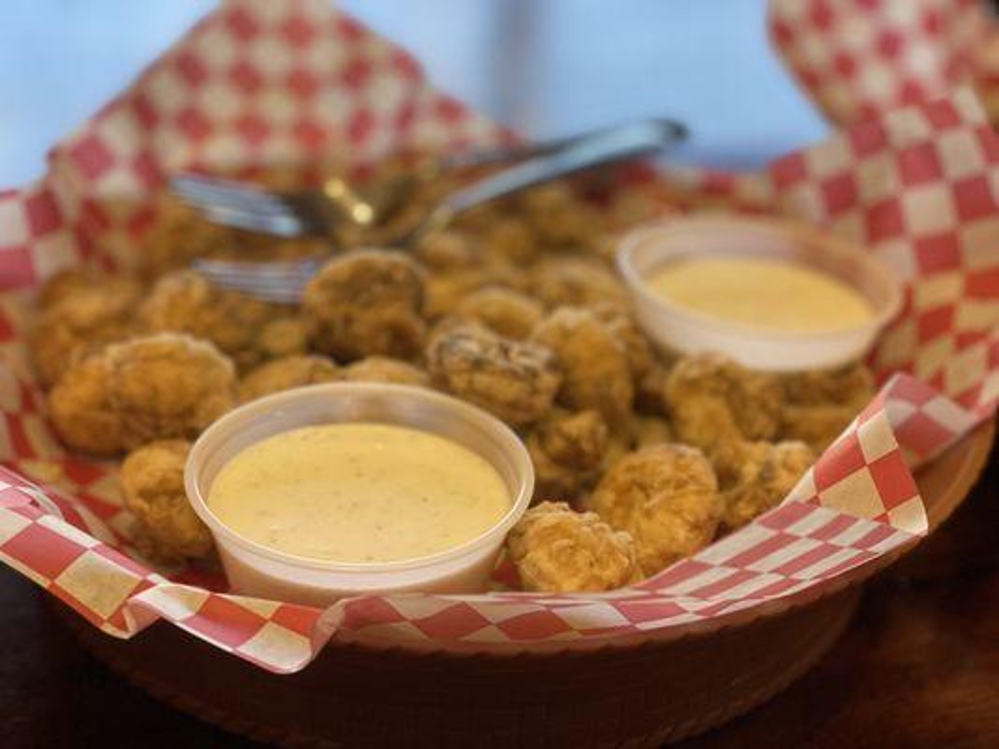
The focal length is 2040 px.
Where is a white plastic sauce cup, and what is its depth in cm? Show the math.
Pixel: (368, 409)
Edge pixels: (192, 499), (533, 480)
Span in the image = √((533 − 192)² + (499 − 480)²) = 342 px
Real span ≈ 7.6 cm
Depth = focal length × real span ÷ span in the image = 2040 × 7.6 ÷ 342 = 45.3 cm
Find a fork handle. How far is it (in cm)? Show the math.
Pixel: (563, 163)
Edge pixels: (420, 231), (677, 122)
Span in the image = √((677 − 420)² + (231 − 122)²) = 279 px
Real span ≈ 8.2 cm
Depth = focal length × real span ÷ span in the image = 2040 × 8.2 ÷ 279 = 60.0 cm
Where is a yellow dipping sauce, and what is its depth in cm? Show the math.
Pixel: (358, 491)
Edge pixels: (212, 491), (508, 495)
Span in the image = √((508 − 212)² + (495 − 491)²) = 296 px
Real span ≈ 6.5 cm
Depth = focal length × real span ÷ span in the image = 2040 × 6.5 ÷ 296 = 44.8 cm
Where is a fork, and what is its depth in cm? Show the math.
Pixel: (347, 199)
Edge pixels: (182, 199), (681, 132)
Span in the image = √((681 − 182)² + (199 − 132)²) = 503 px
Real span ≈ 14.4 cm
Depth = focal length × real span ÷ span in the image = 2040 × 14.4 ÷ 503 = 58.4 cm
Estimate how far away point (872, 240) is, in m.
0.584
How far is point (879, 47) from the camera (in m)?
0.679
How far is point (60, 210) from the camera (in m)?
0.545
